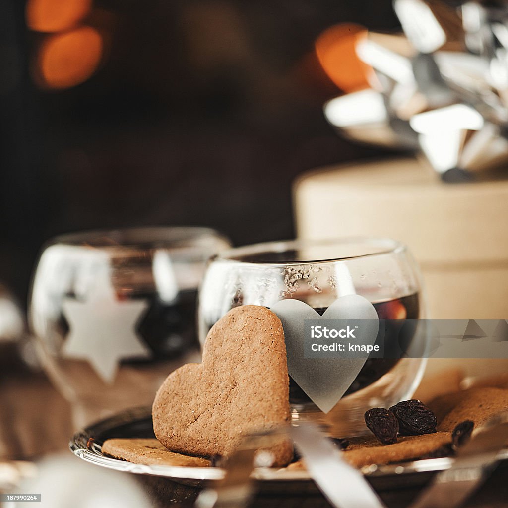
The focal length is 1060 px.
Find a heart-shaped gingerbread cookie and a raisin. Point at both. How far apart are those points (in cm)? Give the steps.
Heart-shaped gingerbread cookie: at (228, 389), depth ~ 33.0 cm
Raisin: at (414, 418), depth ~ 33.7 cm
Difference in the image plane ~ 6.0 cm
Depth difference = 33.7 - 33.0 = 0.7 cm
Straight-line distance = sqrt(difference in the image plane**2 + depth difference**2) = sqrt(6.0**2 + 0.7**2) = 6.0 cm
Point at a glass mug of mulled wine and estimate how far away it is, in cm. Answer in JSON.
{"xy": [321, 291], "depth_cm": 33.8}
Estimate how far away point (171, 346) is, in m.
0.446
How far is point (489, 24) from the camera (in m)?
0.451
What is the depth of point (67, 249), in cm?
46.3
